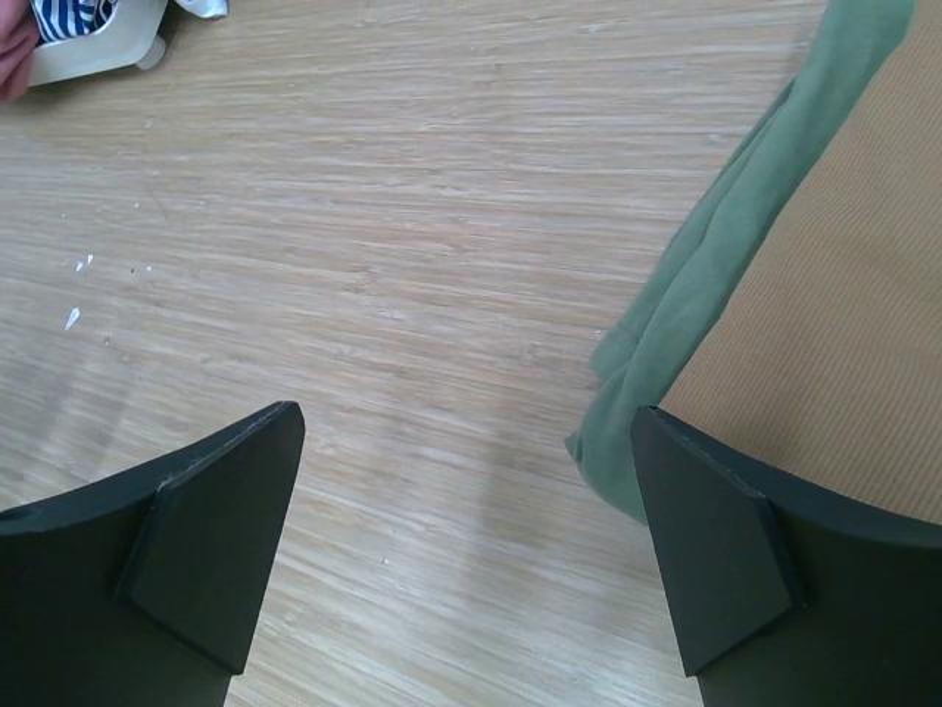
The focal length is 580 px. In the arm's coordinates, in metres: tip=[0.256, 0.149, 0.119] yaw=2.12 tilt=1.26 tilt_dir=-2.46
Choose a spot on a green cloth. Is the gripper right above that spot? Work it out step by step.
Green cloth: pixel (642, 354)
Where the gripper would land: (563, 480)
Error right in the picture: about 0.040 m
Error up in the picture: about 0.035 m
Picture right, in the arm's axes = (cos(yaw), sin(yaw)) = (cos(2.12), sin(2.12)) = (-0.522, 0.853)
Picture up, in the arm's axes = (-sin(yaw), cos(yaw)) = (-0.853, -0.522)
Move = error right * picture right + error up * picture up = 0.040 * (-0.522, 0.853) + 0.035 * (-0.853, -0.522) = (-0.051, 0.016) m
Target = tip + move = (0.256, 0.149) + (-0.051, 0.016) = (0.205, 0.165) m
Length of the move = sqrt((-0.051)^2 + 0.016^2) = 0.053 m
Lined up (within 0.02 m)? 0.053 >= 0.02, so no
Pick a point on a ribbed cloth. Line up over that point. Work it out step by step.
Ribbed cloth: pixel (816, 374)
Where the gripper would land: (563, 480)
Error right in the picture: about 0.089 m
Error up in the picture: about 0.015 m
Picture right, in the arm's axes = (cos(yaw), sin(yaw)) = (cos(2.12), sin(2.12)) = (-0.522, 0.853)
Picture up, in the arm's axes = (-sin(yaw), cos(yaw)) = (-0.853, -0.522)
Move = error right * picture right + error up * picture up = 0.089 * (-0.522, 0.853) + 0.015 * (-0.853, -0.522) = (-0.059, 0.068) m
Target = tip + move = (0.256, 0.149) + (-0.059, 0.068) = (0.197, 0.217) m
Length of the move = sqrt((-0.059)^2 + 0.068^2) = 0.090 m
Lined up before moving (within 0.02 m)? 0.090 >= 0.02, so no
